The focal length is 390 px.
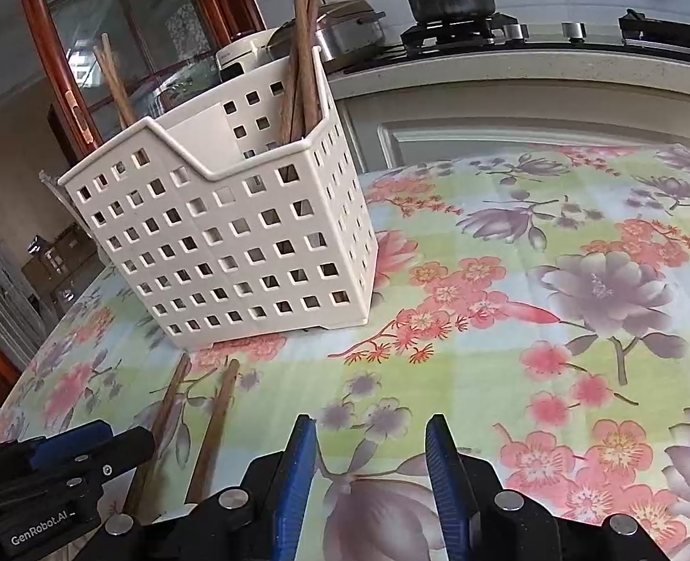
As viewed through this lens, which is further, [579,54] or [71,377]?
[579,54]

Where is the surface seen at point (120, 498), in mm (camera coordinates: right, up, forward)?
(-132, -117, 166)

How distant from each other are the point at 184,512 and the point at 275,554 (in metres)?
0.124

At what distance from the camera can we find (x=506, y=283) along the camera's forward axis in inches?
8.20

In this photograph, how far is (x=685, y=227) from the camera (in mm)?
195

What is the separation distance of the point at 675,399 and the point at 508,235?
0.513 feet

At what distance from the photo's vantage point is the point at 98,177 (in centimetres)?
17.6

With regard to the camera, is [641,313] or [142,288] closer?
[641,313]

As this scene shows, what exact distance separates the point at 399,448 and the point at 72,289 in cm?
448.7

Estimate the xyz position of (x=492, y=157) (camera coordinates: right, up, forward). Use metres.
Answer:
(0.151, 0.133, 0.368)

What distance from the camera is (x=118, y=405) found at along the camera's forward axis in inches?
9.24

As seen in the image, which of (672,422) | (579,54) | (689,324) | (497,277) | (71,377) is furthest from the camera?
(579,54)

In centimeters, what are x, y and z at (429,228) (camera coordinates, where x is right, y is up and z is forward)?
(6.3, 3.9, 28.2)

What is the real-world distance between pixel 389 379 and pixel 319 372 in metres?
0.040

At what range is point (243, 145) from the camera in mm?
236

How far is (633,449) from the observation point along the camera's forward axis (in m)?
0.107

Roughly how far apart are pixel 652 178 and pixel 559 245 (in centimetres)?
16.0

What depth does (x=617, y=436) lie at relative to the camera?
4.51 inches

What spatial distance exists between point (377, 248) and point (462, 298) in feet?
0.294

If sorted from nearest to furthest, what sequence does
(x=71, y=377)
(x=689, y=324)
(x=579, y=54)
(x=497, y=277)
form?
(x=689, y=324), (x=497, y=277), (x=71, y=377), (x=579, y=54)

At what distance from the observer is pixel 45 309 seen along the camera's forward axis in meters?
3.406

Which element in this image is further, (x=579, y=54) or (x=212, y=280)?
(x=579, y=54)

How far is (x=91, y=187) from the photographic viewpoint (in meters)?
0.177
